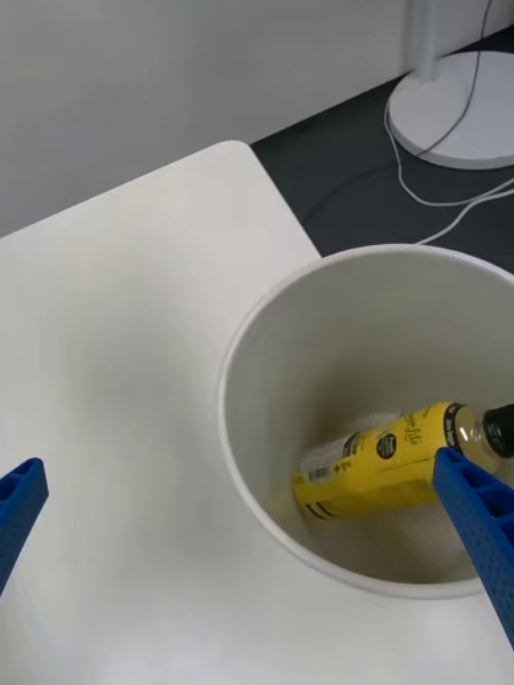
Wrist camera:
distance from camera to the gray bin located at <262, 354> (inches)	14.1
the plastic bottle located at <408, 453> or point <80, 145> farther away	point <80, 145>
